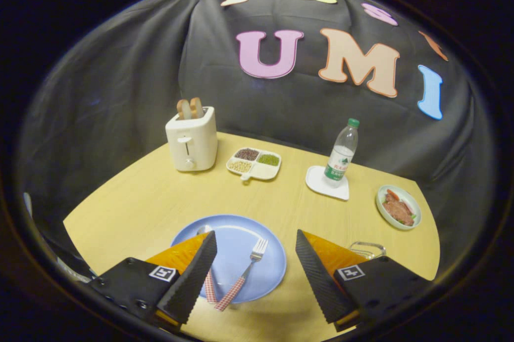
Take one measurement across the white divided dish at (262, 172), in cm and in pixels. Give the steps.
Physical span ≈ 16.7 cm
Opposite edges: (228, 159), (278, 171)
Span in pixels = √((278 − 228)² + (171 − 159)²) = 51 px
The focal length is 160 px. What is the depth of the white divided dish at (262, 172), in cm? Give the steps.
Depth = focal length × physical span / span in pixels = 160 × 16.7 / 51 = 52.4 cm
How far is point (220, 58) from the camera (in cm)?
59.4
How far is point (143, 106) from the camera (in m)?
0.664
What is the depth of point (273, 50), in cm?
50.1
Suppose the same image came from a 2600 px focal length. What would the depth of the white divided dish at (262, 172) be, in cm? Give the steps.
Depth = focal length × physical span / span in pixels = 2600 × 16.7 / 51 = 851.4 cm
